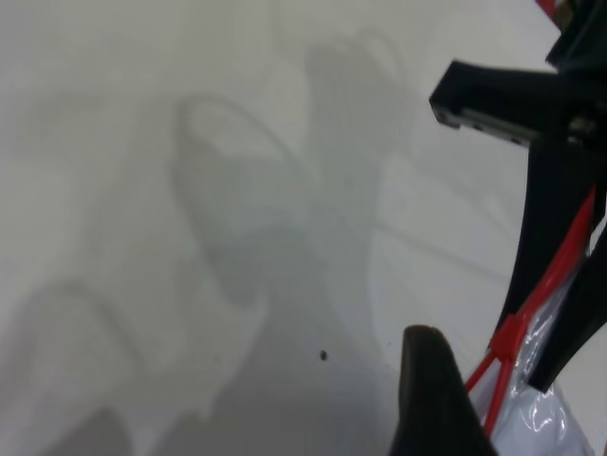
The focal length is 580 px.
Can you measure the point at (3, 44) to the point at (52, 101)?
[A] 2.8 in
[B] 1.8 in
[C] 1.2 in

C

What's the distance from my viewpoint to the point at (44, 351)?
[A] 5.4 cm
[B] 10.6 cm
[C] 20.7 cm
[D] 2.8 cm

C

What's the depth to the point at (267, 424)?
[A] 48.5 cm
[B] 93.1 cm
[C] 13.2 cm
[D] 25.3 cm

D

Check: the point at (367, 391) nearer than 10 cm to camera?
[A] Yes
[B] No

B

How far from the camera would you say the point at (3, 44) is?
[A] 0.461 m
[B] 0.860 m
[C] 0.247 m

C

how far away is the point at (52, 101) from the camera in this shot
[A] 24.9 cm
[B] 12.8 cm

A

